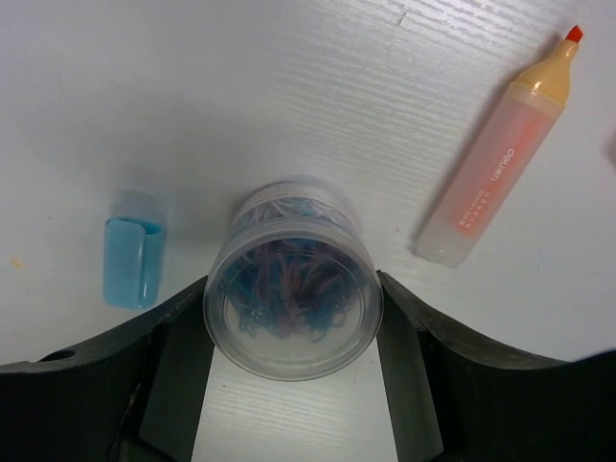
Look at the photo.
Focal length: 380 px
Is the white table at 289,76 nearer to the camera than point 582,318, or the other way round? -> Between point 582,318 and the white table at 289,76, the lens is nearest to the white table at 289,76.
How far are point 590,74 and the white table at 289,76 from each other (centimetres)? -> The segment joining point 590,74 and the white table at 289,76 has a length of 12.1 centimetres.
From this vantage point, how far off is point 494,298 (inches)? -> From the viewpoint of this photo, point 494,298 is 7.5 inches away.
